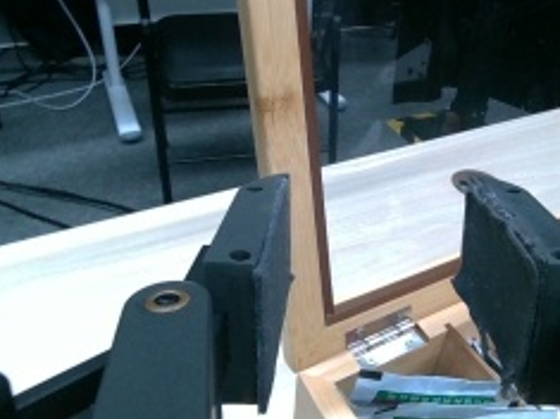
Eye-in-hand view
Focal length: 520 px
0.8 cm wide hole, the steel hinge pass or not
No.
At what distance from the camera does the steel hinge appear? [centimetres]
25.1
